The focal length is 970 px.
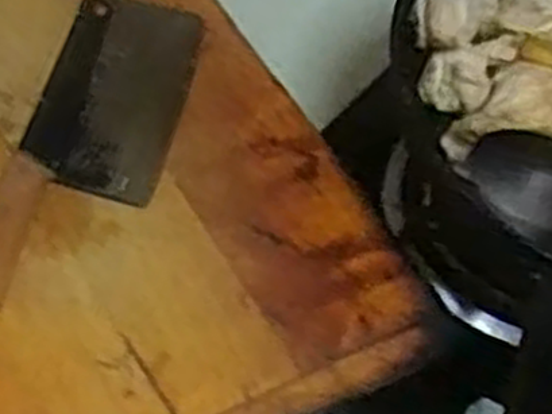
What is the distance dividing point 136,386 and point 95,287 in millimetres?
71

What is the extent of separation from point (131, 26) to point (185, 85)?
3.07 inches

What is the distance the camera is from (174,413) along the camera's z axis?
59.5 cm

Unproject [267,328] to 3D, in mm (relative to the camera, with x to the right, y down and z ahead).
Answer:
(-7, 77, 632)

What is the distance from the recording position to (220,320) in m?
0.627

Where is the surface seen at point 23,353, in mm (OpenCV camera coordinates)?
(-157, 93, 592)

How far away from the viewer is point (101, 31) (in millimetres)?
757

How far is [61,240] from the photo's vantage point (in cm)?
63.5

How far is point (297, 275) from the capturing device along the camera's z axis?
661mm

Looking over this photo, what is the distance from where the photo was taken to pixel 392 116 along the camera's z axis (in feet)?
2.551

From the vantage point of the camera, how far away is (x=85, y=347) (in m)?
0.602

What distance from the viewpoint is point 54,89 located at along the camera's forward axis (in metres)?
0.715

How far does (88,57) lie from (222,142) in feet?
0.426

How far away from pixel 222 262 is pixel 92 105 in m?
0.161

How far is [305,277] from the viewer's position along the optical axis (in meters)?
0.663

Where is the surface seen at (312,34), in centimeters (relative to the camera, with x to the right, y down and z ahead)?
(2.7, -14.8, 86.9)
